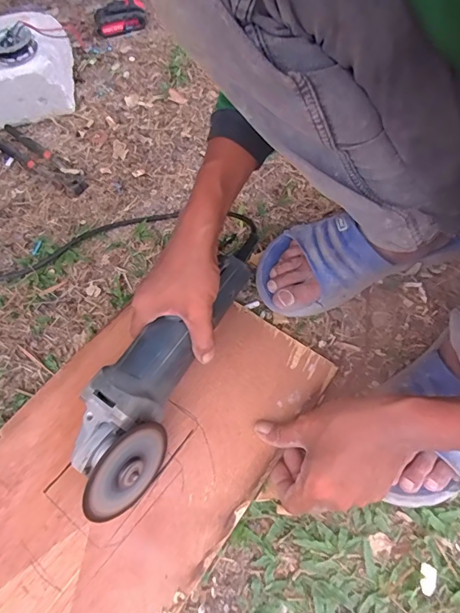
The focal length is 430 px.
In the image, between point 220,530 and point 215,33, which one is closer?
point 215,33

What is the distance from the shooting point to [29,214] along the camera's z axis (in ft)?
2.021

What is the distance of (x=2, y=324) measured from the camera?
525 millimetres

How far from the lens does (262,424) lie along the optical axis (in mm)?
461

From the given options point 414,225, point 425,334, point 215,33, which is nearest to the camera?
point 215,33

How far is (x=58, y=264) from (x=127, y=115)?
1.113 feet

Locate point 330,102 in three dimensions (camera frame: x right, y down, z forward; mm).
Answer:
(71, -145, 306)

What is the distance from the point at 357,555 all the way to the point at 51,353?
38.8 cm

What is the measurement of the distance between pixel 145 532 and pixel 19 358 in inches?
9.78

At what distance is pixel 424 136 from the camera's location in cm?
35.1

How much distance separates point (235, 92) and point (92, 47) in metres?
0.697

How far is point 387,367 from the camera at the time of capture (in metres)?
0.519

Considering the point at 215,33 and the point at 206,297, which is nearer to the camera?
the point at 215,33

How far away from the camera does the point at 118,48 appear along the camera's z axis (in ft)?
2.737

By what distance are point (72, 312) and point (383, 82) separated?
1.390 feet

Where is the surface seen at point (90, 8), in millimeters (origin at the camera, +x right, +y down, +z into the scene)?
(-322, -687, 941)

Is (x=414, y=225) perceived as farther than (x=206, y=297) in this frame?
Yes

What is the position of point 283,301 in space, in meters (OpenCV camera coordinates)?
(0.062, -0.007, 0.520)

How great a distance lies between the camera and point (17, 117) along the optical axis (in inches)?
27.80

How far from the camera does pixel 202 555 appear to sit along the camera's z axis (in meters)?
0.412

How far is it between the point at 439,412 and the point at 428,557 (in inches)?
6.58

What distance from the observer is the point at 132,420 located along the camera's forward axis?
0.402 metres

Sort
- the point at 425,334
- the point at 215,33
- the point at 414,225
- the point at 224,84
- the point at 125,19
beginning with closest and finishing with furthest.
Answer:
the point at 215,33 → the point at 224,84 → the point at 414,225 → the point at 425,334 → the point at 125,19
